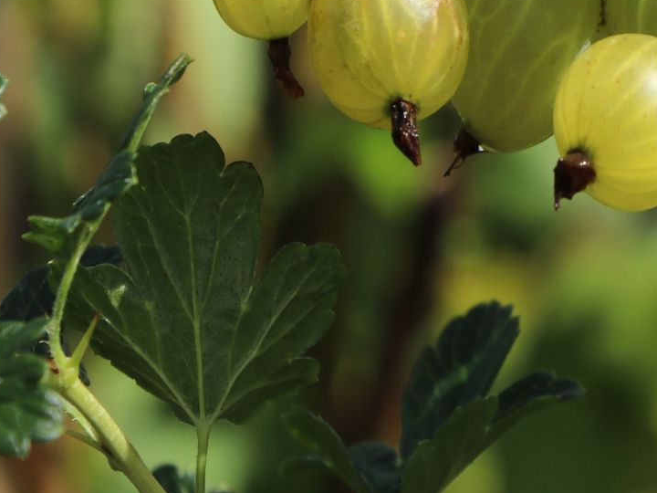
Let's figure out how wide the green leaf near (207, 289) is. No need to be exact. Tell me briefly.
That'd be about 29 mm.
